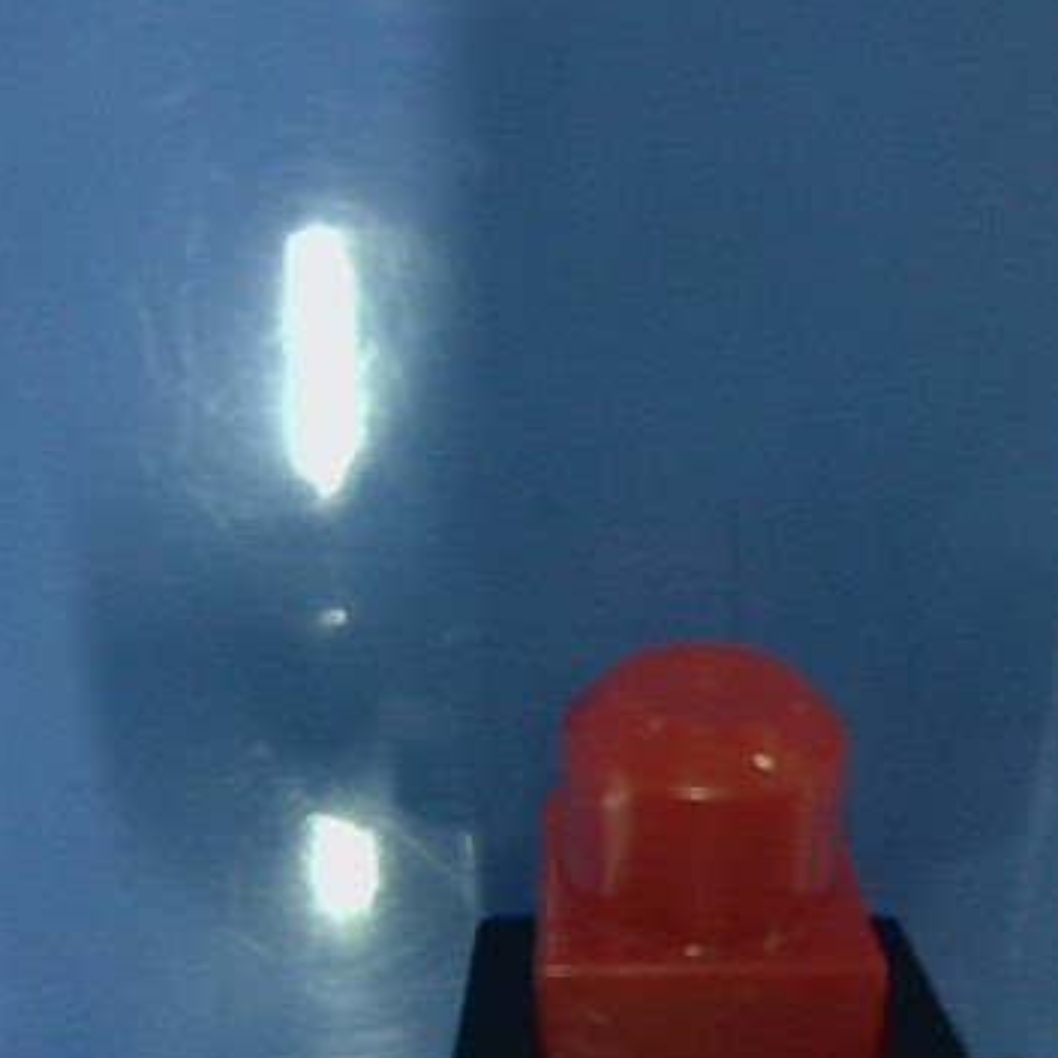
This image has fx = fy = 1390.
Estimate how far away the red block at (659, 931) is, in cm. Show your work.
True size ~ 3.0 cm
Opposite edges: (539, 931), (870, 931)
Size in the image = 870 - 539 = 331 px
Distance from the camera = focal length * true size / size in the image = 1390 * 3.0 / 331 = 12.6 cm
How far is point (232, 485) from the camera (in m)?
0.139
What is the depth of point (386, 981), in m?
0.159
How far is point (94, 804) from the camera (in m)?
0.149
